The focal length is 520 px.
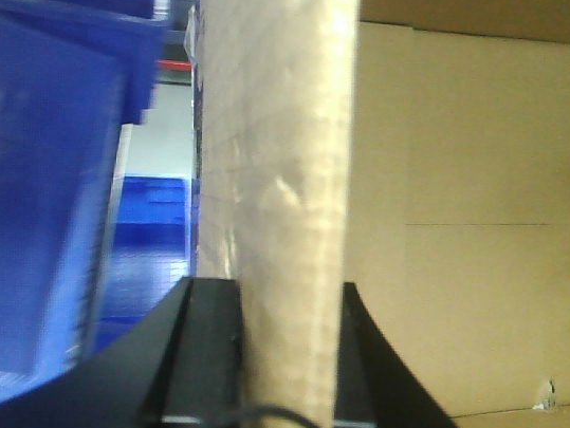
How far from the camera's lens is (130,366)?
0.078 meters

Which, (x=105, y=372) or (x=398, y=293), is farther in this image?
(x=398, y=293)

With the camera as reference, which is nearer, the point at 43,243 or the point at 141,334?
the point at 141,334

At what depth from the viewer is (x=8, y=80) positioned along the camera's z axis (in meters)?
0.593

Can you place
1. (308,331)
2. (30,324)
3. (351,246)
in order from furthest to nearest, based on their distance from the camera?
(30,324) → (351,246) → (308,331)

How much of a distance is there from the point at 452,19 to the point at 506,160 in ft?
0.335

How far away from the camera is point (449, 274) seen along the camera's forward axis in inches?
13.97

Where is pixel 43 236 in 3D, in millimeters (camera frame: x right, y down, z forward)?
(-262, 24, 558)

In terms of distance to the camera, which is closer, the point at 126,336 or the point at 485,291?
the point at 126,336

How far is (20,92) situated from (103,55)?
4.17 inches

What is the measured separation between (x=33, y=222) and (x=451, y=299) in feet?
1.451

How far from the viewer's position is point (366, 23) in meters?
0.336

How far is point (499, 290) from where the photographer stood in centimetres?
36.4

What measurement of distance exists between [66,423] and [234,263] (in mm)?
62

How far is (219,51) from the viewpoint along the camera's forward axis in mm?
166

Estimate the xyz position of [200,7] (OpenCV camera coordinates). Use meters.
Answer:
(-0.044, -0.107, 0.267)

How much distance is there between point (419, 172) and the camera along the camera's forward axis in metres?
0.351

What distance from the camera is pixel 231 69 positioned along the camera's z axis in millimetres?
137

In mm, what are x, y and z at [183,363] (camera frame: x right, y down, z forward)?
(-17, 25, 87)

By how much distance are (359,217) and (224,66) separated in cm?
20.1

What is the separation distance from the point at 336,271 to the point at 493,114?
327 mm

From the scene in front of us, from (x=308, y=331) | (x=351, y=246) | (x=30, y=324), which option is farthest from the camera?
(x=30, y=324)

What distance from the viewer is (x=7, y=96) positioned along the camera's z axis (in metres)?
0.597
